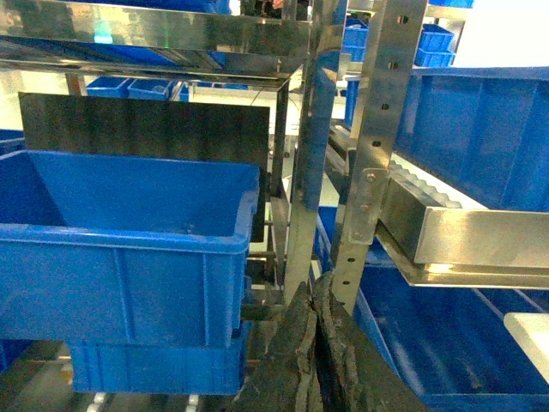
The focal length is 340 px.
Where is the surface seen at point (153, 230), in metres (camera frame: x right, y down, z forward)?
(-0.270, 0.042, 0.728)

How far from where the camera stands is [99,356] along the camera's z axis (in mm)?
798

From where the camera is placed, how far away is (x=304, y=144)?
0.434m

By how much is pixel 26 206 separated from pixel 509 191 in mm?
794

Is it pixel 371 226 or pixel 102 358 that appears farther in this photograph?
pixel 102 358

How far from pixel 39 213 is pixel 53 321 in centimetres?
35.3

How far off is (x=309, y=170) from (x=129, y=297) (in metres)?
0.267

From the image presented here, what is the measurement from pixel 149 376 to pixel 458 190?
0.787m

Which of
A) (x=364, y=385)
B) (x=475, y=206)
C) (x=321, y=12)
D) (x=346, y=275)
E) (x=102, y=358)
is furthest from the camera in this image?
(x=102, y=358)

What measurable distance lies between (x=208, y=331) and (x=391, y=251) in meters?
0.268

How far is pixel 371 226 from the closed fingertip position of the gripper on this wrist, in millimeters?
448

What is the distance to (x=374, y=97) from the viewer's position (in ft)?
1.431

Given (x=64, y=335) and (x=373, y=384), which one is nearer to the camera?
(x=373, y=384)

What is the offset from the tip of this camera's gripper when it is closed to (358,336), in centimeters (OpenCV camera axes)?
(0.8, 0.5, -2.6)

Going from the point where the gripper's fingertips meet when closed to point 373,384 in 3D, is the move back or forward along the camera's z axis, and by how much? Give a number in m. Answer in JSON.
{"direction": "back", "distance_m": 0.038}

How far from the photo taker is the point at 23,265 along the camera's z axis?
0.379 m

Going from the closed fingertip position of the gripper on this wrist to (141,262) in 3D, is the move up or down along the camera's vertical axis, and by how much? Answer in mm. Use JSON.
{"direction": "down", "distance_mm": 34}

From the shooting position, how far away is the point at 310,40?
37.5 cm

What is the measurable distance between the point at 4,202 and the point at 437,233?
69.8 centimetres

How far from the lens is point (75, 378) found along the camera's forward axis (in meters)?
0.776

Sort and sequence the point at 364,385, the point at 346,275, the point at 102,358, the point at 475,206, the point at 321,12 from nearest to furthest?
the point at 364,385, the point at 321,12, the point at 475,206, the point at 346,275, the point at 102,358

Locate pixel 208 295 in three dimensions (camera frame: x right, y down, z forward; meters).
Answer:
(-0.085, 0.099, 0.399)

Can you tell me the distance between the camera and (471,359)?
88.6 cm

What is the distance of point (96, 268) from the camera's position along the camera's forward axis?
0.381 meters

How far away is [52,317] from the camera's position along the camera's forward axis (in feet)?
1.351

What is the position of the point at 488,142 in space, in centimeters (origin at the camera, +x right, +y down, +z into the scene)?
(27.7, -9.1, 45.3)

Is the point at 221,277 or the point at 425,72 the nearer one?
the point at 221,277
